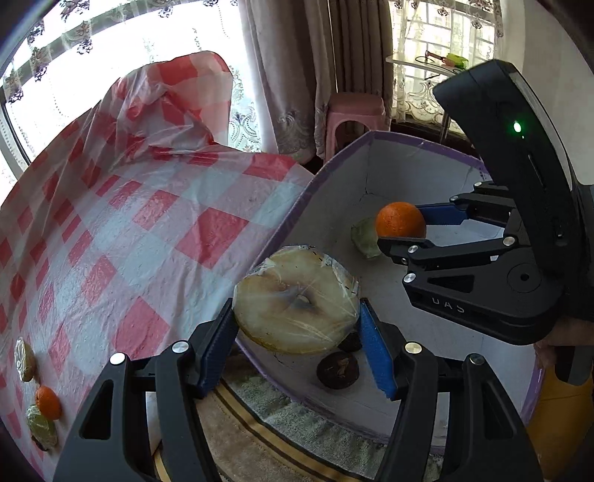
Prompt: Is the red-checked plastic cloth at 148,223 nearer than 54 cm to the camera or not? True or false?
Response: True

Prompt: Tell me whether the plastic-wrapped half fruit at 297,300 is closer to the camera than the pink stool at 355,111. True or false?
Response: True

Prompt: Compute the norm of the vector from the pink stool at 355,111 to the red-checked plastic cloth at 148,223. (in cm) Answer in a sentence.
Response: From the pink stool at 355,111 to the red-checked plastic cloth at 148,223 it is 100.3 cm.

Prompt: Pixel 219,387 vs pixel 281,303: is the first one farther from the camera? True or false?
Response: True

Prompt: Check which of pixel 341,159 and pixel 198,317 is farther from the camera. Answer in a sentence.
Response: Measured from the camera, the farther of pixel 341,159 and pixel 198,317 is pixel 341,159.

